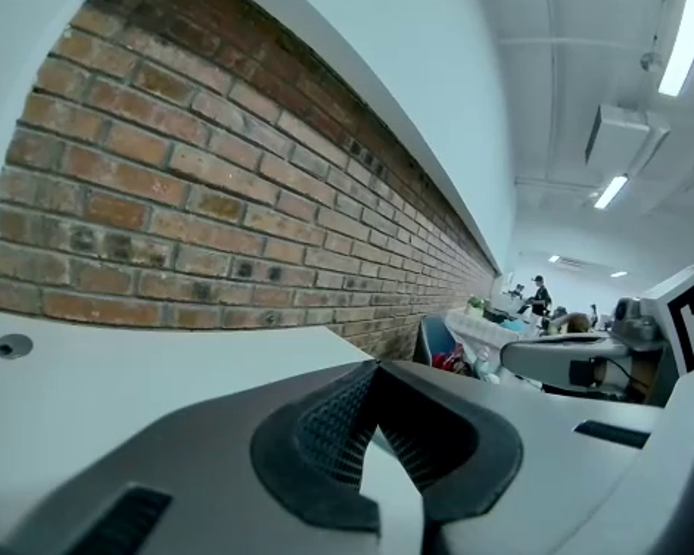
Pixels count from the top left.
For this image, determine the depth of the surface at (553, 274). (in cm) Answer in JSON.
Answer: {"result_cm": 392}
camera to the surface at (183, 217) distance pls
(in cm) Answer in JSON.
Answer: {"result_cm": 37}
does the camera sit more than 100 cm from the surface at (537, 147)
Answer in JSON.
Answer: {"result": true}
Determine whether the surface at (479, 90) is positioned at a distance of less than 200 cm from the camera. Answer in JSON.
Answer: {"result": true}
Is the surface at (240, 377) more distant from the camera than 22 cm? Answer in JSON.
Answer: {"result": true}
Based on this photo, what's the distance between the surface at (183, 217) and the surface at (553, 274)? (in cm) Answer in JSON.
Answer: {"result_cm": 618}
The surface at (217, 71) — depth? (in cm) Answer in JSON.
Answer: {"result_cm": 30}
